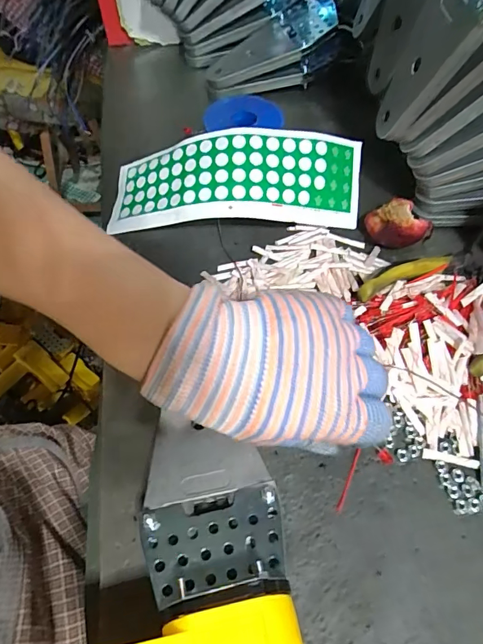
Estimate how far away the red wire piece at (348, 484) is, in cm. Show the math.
Edge pixels: (359, 448), (337, 512)
True span ≈ 3.8 cm
Span in the image = sqrt((359 - 337)^2 + (512 - 448)^2) = 68 px
Focal length ≈ 430 px
Distance from the camera = focal length * true span / span in the image = 430 * 3.8 / 68 = 24.0 cm
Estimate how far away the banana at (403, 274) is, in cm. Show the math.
Edge pixels: (357, 296), (451, 256)
True span ≈ 7.4 cm
Span in the image = sqrt((451 - 357)^2 + (296 - 256)^2) = 102 px
Distance from the camera = focal length * true span / span in the image = 430 * 7.4 / 102 = 31.2 cm
